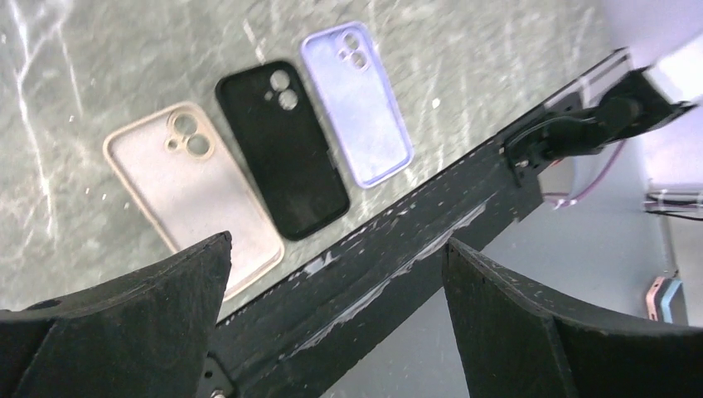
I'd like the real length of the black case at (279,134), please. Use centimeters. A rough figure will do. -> I'd put the black case at (279,134) at 15 centimeters.
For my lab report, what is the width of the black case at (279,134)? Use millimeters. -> Best guess: 75 millimeters.
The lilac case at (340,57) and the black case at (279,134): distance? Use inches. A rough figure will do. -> approx 4 inches
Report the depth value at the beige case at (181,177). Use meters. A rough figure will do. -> About 0.28 meters from the camera.
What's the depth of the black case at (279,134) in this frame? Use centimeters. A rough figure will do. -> It's 31 centimeters away.
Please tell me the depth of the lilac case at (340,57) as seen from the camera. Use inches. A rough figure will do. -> 14 inches.
